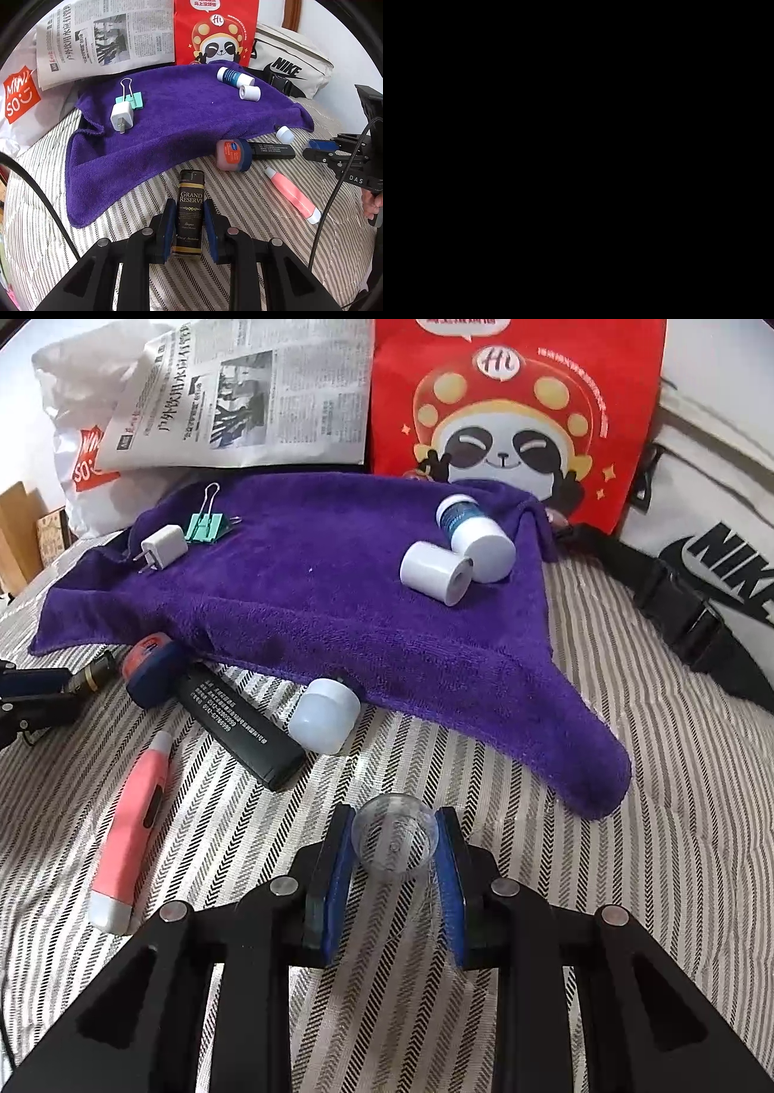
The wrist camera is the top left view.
### Which is nearest the camera out of the point at x=132, y=65 and the black bar at pixel x=273, y=150? Tell me briefly.
The black bar at pixel x=273, y=150, by the look of it.

### Looking at this photo, what's the depth of the blue-and-white bottle at pixel x=233, y=76? Tell me briefly.
The camera is 9.7 inches from the blue-and-white bottle at pixel x=233, y=76.

### depth check: the white Nike bag at pixel x=289, y=65 beyond the purple towel at pixel x=167, y=115? Reply YES or NO.
YES

### Is the camera closer to the red-and-blue jar at pixel x=233, y=155 than to the small white roll at pixel x=249, y=92? Reply YES or NO.
YES

